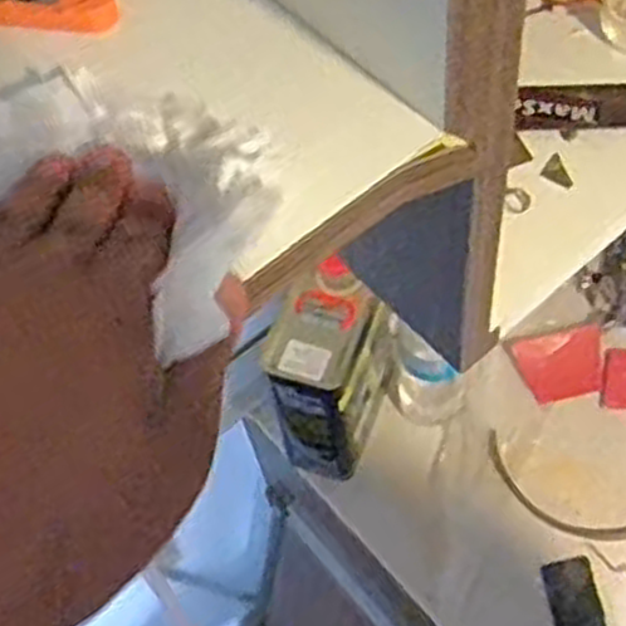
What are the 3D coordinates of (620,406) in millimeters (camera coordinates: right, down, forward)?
(371, 111, 1133)

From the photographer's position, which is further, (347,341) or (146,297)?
(347,341)

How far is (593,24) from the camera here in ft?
2.034

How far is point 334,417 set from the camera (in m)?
1.022

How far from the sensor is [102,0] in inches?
14.85

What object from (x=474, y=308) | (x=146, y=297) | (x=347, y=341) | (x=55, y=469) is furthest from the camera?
(x=347, y=341)

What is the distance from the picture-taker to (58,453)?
0.233 meters

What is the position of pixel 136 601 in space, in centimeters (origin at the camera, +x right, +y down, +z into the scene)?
(-27.4, 44.7, 156.9)

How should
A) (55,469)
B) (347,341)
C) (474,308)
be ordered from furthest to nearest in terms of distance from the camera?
(347,341)
(474,308)
(55,469)

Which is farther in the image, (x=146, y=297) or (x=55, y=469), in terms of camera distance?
(x=146, y=297)

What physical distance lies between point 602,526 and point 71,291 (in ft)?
3.007

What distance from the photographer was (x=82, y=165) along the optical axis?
323mm

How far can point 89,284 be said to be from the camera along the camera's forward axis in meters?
0.254

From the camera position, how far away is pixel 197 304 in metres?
0.262

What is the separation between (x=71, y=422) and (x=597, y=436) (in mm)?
953

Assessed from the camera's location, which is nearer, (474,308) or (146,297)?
(146,297)

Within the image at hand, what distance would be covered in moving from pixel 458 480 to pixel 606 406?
7.69 inches

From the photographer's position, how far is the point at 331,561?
1274 millimetres

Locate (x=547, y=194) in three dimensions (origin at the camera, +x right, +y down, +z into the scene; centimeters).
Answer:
(14.2, -7.2, 56.0)

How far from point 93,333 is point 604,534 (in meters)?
0.918

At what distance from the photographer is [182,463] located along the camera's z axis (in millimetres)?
249

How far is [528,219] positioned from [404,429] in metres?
0.655

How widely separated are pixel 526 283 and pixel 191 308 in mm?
331
